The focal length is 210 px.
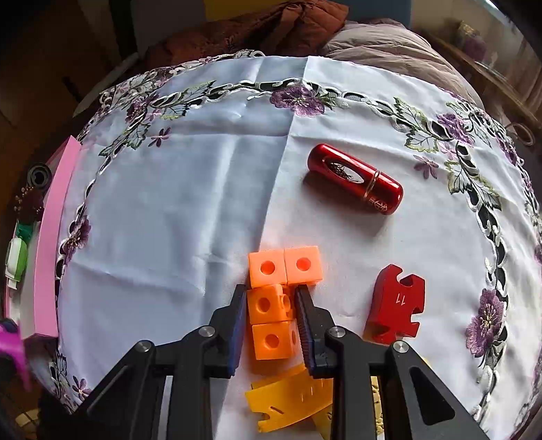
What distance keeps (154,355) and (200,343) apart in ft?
0.065

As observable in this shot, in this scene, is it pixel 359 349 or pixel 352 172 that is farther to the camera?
pixel 352 172

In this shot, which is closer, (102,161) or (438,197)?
(438,197)

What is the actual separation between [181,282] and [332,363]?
0.107 m

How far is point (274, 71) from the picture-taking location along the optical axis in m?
0.235

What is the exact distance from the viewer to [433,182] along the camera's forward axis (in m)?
0.149

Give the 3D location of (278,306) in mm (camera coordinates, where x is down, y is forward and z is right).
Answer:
(44, 103, 4)

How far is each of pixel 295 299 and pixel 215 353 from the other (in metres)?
0.056

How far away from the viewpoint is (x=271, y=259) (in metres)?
0.115

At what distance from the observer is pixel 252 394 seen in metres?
0.079

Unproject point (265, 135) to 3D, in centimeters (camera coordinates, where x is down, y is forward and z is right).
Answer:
(-7.6, 18.0, -0.5)

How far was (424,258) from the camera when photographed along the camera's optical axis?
12.4 cm

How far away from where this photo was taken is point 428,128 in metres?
0.178

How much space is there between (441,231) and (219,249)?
17.2cm

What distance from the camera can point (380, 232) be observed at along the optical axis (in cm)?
13.6

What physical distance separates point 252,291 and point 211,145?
135 mm

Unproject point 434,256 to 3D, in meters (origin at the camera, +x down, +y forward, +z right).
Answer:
(0.025, 0.123, 0.123)

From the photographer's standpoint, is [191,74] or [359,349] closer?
[359,349]

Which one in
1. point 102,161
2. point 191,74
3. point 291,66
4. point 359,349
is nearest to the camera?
point 359,349

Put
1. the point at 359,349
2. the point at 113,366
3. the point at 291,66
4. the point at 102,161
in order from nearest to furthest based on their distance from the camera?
the point at 359,349
the point at 113,366
the point at 102,161
the point at 291,66

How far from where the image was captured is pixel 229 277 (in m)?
0.129

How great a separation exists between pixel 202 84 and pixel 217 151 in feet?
0.488

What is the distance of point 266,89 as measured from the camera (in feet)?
0.703
